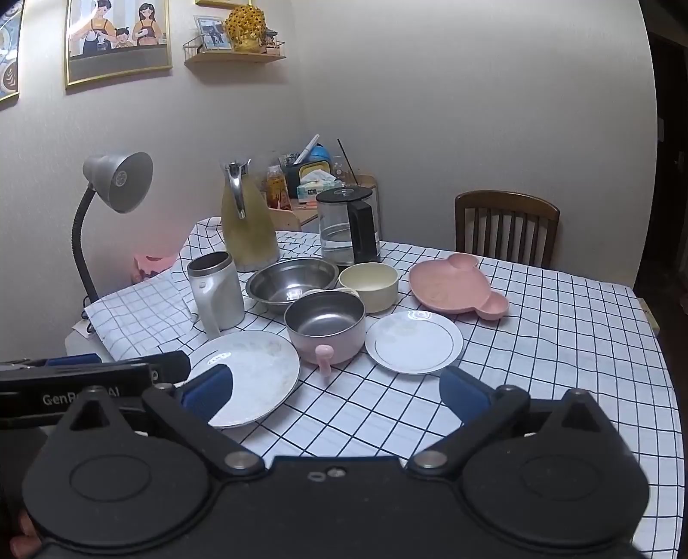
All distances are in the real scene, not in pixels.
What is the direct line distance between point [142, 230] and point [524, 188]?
57.0 in
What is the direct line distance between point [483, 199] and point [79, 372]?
54.1 in
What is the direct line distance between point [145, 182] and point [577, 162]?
56.9 in
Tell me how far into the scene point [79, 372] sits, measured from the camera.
4.0 in
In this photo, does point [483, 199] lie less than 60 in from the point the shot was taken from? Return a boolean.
True
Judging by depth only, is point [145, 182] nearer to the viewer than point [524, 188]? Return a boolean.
True
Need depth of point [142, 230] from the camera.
35.6 in
